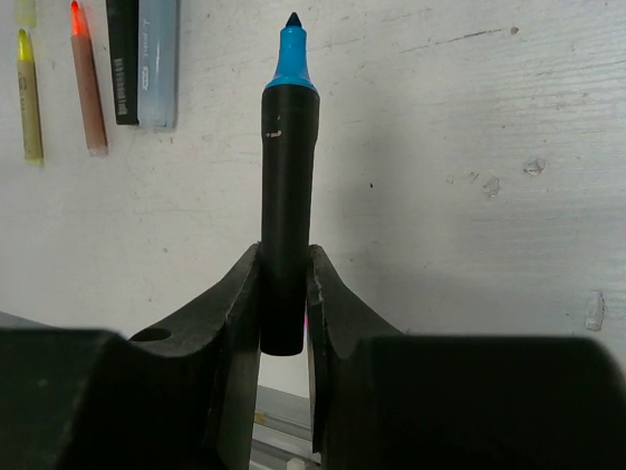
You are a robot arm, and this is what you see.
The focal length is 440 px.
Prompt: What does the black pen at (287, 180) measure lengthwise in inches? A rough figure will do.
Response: 4

